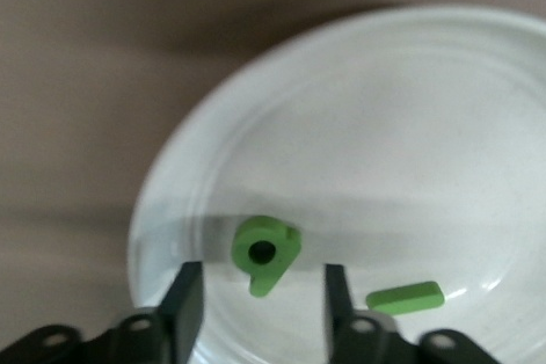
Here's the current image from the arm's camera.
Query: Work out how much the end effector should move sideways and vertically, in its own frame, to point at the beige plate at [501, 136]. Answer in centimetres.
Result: 8.7 centimetres to the right / 5.5 centimetres up
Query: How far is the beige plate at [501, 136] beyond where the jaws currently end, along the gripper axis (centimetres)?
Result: ~0.7 centimetres
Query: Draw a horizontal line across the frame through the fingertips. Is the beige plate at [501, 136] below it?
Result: no
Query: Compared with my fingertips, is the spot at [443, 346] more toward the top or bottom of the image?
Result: bottom
